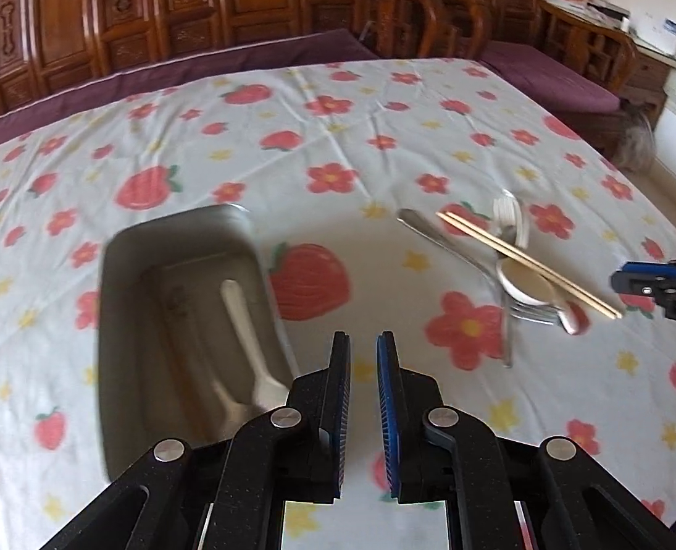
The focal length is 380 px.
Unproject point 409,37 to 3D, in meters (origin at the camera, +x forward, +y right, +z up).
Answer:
(0.799, 0.171, 0.588)

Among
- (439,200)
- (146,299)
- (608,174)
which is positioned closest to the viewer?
(146,299)

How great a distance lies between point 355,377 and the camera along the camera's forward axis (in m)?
0.26

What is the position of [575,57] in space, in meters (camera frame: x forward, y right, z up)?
(1.058, 0.895, 0.816)

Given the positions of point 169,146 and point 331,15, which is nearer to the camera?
point 169,146

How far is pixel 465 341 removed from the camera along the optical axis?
0.889 ft

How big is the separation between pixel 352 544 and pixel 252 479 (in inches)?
6.67

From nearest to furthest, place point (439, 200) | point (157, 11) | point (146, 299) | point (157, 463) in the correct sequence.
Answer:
point (157, 463) → point (146, 299) → point (439, 200) → point (157, 11)

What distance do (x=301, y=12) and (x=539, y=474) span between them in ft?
4.42

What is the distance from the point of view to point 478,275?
0.31 metres

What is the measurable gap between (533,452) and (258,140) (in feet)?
1.48

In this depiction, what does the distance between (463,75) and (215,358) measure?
2.131ft

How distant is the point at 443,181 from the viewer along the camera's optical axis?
0.40m

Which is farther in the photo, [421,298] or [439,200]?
[439,200]

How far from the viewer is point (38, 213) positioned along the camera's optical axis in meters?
0.36

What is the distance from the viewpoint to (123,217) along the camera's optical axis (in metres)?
0.35

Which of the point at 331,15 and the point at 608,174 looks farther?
the point at 331,15

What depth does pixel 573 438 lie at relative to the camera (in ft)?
0.71

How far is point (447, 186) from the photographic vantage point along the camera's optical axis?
0.39m

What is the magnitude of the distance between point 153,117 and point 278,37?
2.641 ft

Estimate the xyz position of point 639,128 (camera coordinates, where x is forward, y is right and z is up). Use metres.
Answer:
(1.229, 1.368, 0.650)

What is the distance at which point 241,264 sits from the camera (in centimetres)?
31.2

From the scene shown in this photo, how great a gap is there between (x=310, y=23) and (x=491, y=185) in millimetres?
1041
